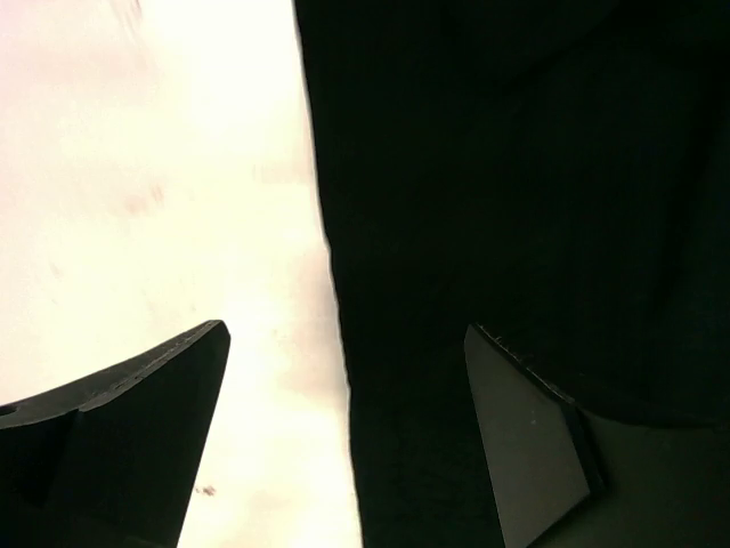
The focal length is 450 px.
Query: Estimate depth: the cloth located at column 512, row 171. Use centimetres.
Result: Looks like 22cm.
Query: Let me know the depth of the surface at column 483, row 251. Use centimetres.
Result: Roughly 23cm.
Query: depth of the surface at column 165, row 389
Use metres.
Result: That's 0.11m.
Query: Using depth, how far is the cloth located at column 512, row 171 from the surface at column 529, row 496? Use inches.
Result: I'd say 6in.
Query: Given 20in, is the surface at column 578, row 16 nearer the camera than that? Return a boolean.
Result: true
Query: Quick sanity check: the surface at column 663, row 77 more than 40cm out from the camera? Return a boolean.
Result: false
